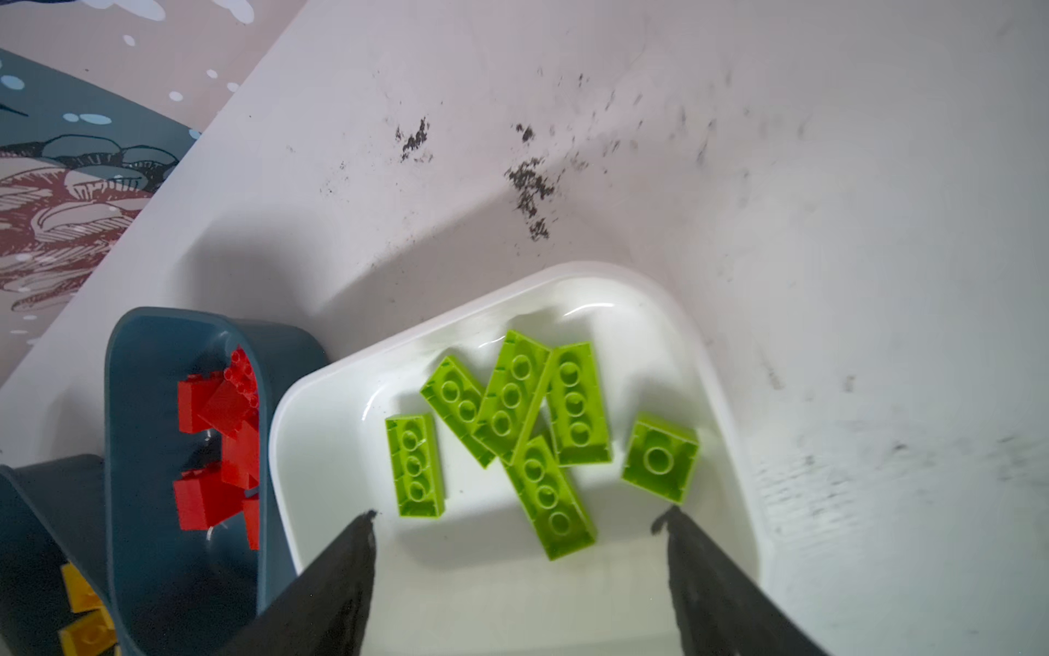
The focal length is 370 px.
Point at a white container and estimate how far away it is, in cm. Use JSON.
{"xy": [471, 593], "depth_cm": 25.4}
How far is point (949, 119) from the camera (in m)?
0.16
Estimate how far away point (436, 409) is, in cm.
23.5
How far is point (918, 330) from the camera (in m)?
0.17
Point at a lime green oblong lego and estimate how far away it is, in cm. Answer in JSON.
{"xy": [515, 390], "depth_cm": 21.1}
